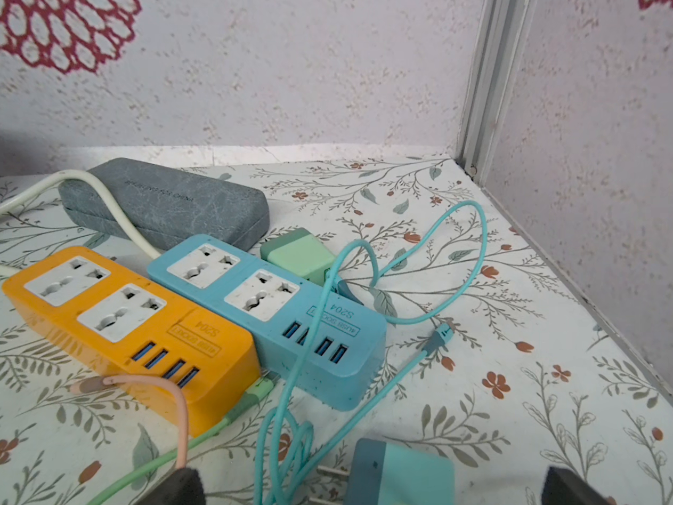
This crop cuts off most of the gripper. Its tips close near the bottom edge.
I need the approach-axis distance from the fingertips to the grey case at (x=164, y=203). Answer in inches.
8.8 inches
what sideways move puts the gripper in line with the grey case at (x=164, y=203)? Answer in inches.
6.8 inches left
Find how much the grey case at (x=164, y=203) is above or below the end effector axis, per the wrist camera. Answer in inches.
0.6 inches up
